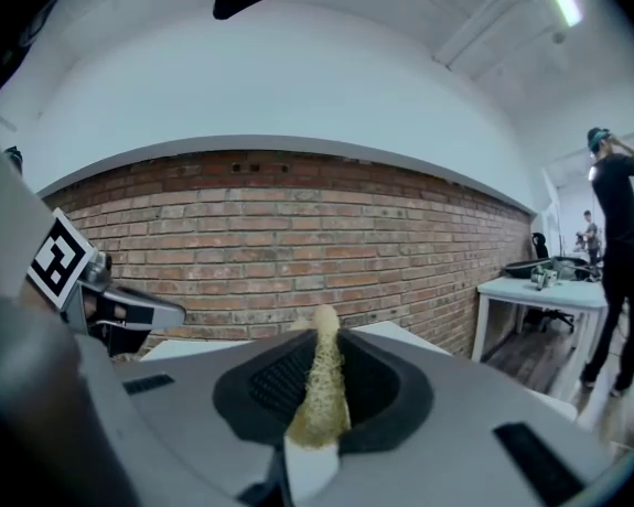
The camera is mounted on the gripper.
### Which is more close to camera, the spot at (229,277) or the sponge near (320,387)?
The sponge near (320,387).

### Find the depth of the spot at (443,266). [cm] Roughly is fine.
Approx. 79 cm.

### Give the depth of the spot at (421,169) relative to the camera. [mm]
Approx. 683 mm.

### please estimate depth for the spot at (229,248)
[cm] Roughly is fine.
Approx. 59 cm.

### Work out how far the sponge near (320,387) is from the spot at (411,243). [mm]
Approx. 816 mm.

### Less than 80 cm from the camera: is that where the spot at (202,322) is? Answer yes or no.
Yes.

